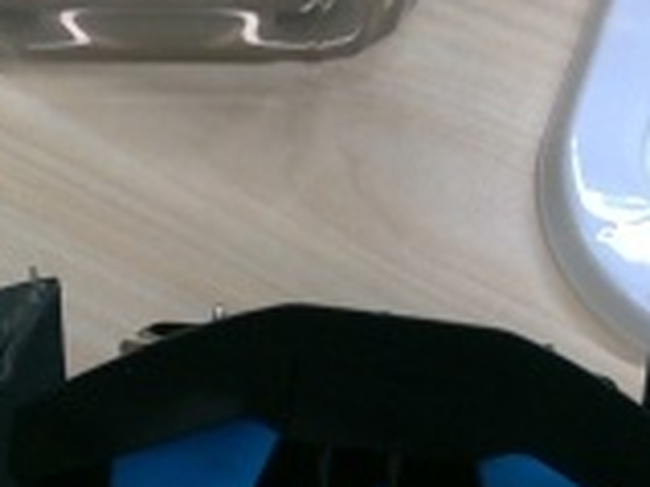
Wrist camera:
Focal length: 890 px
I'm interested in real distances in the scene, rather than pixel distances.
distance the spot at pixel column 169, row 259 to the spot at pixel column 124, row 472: 0.119 m
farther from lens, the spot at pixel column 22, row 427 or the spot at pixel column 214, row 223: the spot at pixel column 214, row 223
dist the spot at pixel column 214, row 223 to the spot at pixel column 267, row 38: 0.047 m
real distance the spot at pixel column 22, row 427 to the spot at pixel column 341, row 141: 0.138 m
